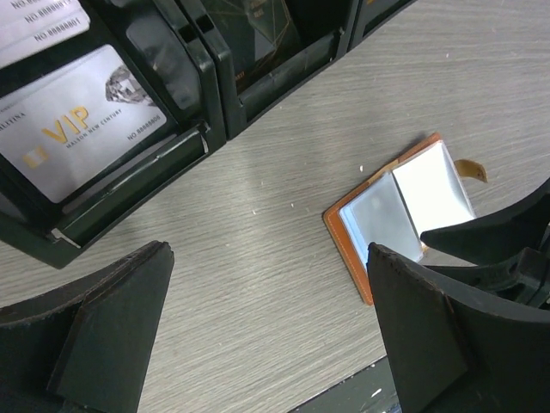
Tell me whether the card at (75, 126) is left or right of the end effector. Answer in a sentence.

To reach the card at (75, 126), the hand has to go left.

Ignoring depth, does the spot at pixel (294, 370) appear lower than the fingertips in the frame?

Yes.

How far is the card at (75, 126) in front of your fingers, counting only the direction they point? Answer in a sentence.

Along the gripper's pointing direction, the card at (75, 126) lies ahead of the fingertips by 8.3 cm.

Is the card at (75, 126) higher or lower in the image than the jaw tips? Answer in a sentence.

In the image, the card at (75, 126) appears higher than the jaw tips.

